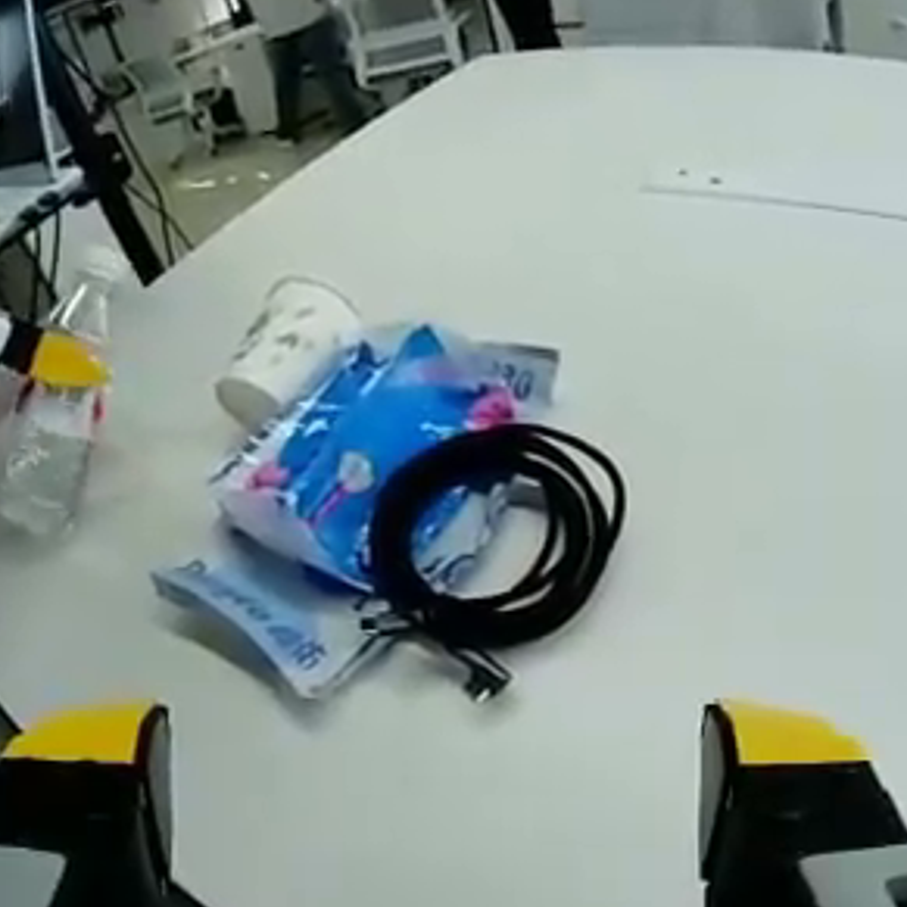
For a robot that picked up the bottle, which way would it carry it to reach the tissue pack, left or right in the frame?
right
To end up at the bottle, should the cup be nudged left or right?
left
Where the flat packet at [263, 609] currently is, that's where the bottle at [51, 437] should go; what's the move in the camera's left/right, up/down and forward/back directions? In millimeters, please. Positive means right and up and forward.
+146, -73, -65
Which way in the image, up or down, should the robot move the cup to put it at the flat packet?
down
